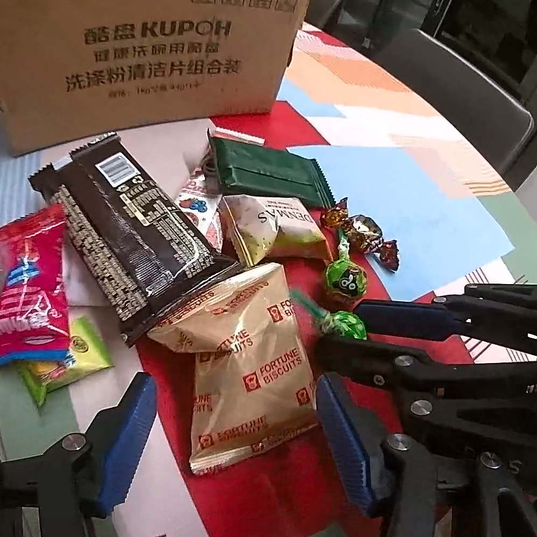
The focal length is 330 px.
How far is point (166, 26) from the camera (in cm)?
16.3
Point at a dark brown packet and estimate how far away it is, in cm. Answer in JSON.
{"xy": [123, 225], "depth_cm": 14.4}
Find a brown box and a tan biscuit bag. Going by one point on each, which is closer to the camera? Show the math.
Brown box: at (102, 41), depth ~ 15.5 cm
Tan biscuit bag: at (254, 376), depth ~ 11.9 cm
Compare the depths: 11.9 < 15.5
Closer to the camera: tan biscuit bag
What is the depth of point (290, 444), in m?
0.14
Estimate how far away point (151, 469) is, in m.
0.12
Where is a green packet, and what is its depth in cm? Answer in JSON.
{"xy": [87, 352], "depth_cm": 13.7}
